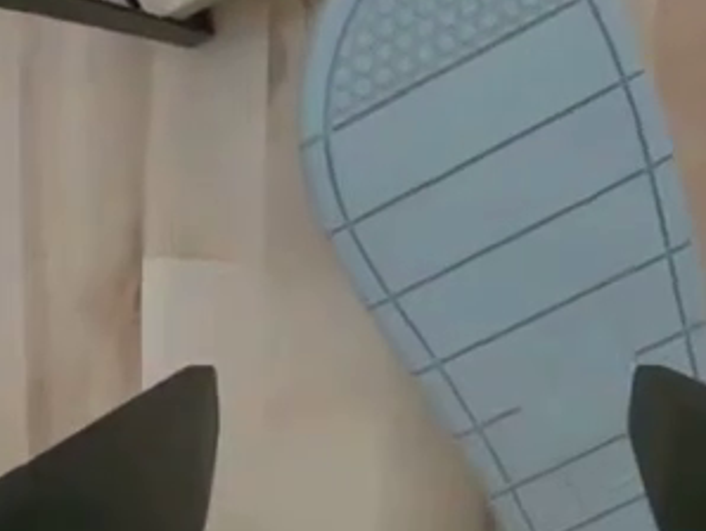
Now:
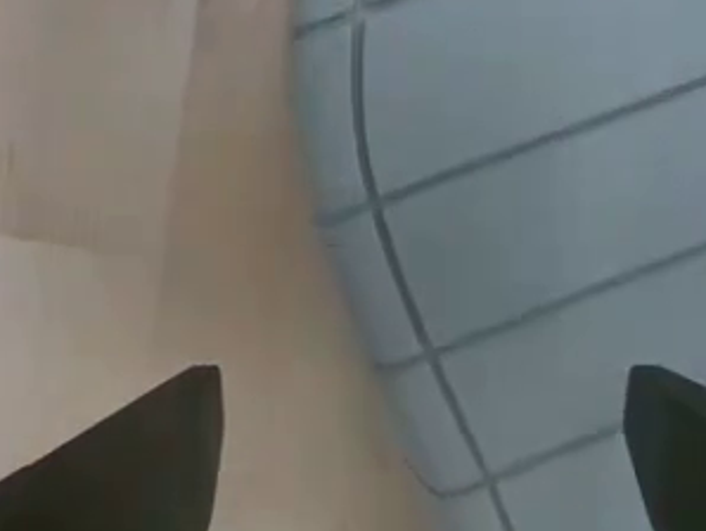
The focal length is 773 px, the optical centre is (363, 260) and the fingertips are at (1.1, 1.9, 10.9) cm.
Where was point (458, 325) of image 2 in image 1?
[402, 281]
